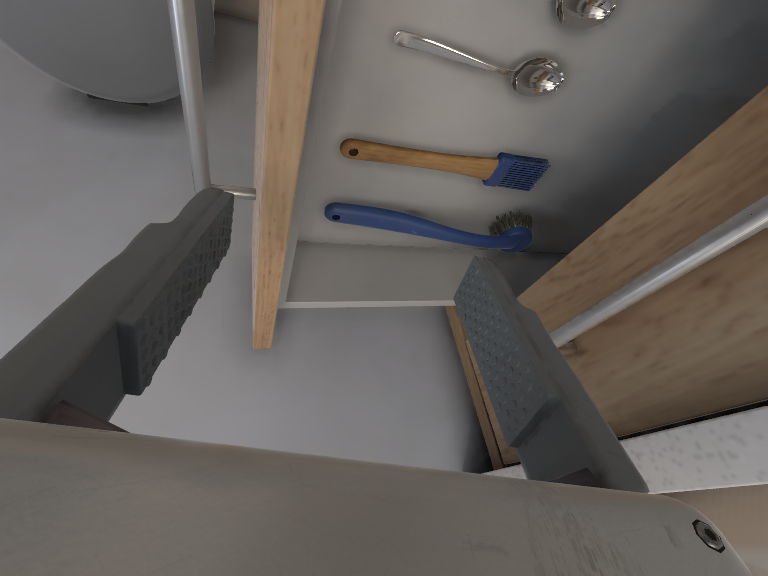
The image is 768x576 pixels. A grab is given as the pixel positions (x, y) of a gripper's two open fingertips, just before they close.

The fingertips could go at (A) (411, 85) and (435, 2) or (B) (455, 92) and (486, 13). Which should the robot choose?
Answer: B

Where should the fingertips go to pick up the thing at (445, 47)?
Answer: [[464, 77], [482, 35]]

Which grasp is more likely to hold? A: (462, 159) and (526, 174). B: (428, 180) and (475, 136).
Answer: B

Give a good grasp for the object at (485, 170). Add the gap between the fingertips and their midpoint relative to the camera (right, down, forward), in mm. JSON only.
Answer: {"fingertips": [[440, 175], [459, 141]], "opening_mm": 39, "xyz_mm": [61, -120, 346]}

